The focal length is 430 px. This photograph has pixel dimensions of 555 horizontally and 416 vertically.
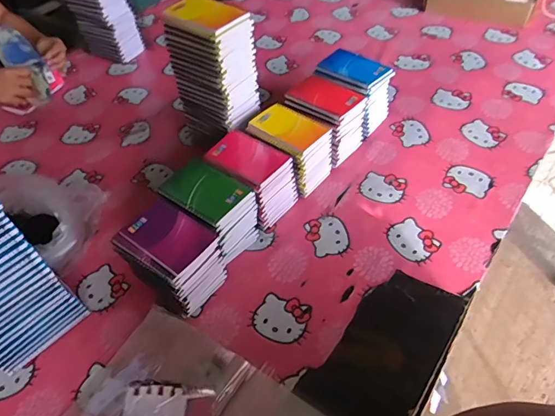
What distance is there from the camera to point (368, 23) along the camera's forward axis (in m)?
1.300

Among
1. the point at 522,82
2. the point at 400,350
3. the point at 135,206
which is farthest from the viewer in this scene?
the point at 522,82

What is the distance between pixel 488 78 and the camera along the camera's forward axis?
3.384ft

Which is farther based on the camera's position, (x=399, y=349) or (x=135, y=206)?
(x=135, y=206)

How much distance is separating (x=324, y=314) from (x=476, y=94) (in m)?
0.666

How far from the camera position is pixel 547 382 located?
4.808 ft

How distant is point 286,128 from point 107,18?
647mm

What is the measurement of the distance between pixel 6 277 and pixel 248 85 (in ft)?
1.666

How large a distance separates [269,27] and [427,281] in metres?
0.890

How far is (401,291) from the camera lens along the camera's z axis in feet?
2.193

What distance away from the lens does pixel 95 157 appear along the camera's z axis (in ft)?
3.084

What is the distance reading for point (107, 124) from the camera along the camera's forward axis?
1006 mm

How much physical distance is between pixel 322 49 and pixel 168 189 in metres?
0.689

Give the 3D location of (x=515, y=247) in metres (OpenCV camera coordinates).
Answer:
(1.018, 0.169, 1.860)

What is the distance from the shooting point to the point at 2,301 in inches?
21.92

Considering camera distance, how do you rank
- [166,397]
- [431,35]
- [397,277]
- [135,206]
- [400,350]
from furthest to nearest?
1. [431,35]
2. [135,206]
3. [397,277]
4. [400,350]
5. [166,397]

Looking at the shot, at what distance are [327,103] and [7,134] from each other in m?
0.758

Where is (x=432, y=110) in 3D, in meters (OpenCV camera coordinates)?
(0.351, -0.220, 0.973)

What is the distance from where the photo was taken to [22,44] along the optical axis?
0.991 meters

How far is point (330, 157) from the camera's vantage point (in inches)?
32.40

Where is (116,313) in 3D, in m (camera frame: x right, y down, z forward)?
(-0.252, 0.164, 0.672)

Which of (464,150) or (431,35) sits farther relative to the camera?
(431,35)

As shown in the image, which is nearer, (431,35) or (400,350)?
(400,350)
